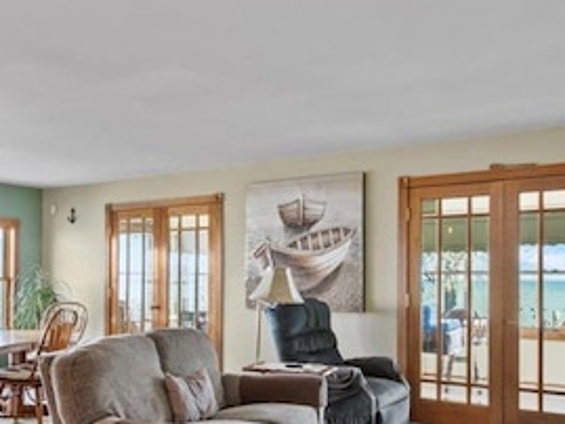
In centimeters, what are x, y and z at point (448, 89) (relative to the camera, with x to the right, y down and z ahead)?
(98, -72, 402)

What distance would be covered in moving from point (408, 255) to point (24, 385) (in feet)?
11.1

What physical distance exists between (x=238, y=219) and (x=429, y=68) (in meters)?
3.12

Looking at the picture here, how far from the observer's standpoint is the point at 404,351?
542cm

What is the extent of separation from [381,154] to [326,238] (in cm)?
88

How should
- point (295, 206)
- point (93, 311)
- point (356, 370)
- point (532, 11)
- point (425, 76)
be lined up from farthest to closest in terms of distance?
point (93, 311) > point (295, 206) > point (356, 370) > point (425, 76) > point (532, 11)

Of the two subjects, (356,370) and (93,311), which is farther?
(93,311)

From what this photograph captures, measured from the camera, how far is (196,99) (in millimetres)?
4150

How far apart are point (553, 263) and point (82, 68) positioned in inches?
143

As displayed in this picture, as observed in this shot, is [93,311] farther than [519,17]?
Yes

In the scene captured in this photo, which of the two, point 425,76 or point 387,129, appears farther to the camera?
point 387,129

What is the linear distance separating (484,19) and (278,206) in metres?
3.34

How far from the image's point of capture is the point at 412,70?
3.67 meters

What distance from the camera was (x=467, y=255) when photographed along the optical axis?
5271mm

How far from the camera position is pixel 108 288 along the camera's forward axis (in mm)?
7256

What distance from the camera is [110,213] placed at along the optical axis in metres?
7.30

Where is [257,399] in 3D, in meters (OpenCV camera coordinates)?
(-0.16, 1.13, 3.69)

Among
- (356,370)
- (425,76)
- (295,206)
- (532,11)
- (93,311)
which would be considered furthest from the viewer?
(93,311)

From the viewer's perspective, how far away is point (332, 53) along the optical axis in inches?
134

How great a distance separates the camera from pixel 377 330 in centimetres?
558

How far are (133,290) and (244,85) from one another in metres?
3.91

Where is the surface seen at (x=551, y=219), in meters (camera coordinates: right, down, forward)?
(2.01, 0.08, 4.97)

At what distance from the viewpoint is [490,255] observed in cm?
515
